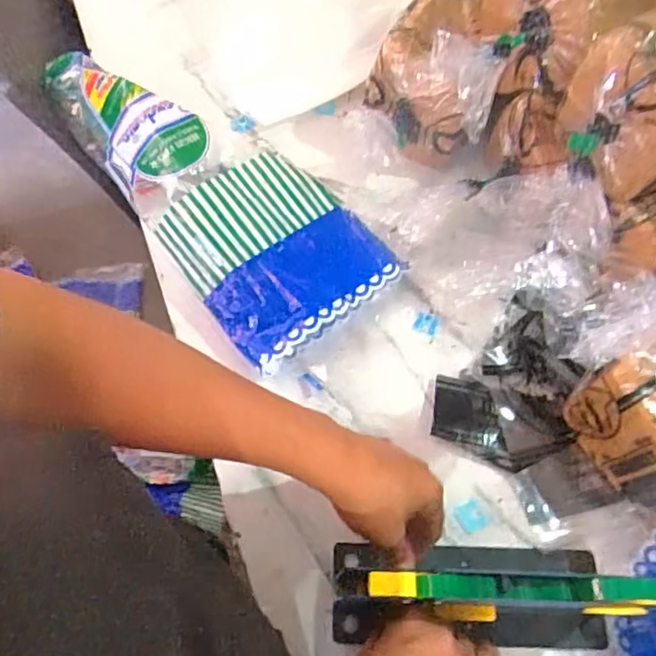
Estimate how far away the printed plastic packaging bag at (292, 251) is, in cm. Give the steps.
Edge pixels: (203, 180), (323, 335)
True size ≈ 18.9 cm
Apparent size = √((323 − 203)² + (335 − 180)²) = 196 px
Focal length ≈ 590 px
Depth = focal length × true size ÷ apparent size = 590 × 18.9 ÷ 196 = 56.9 cm
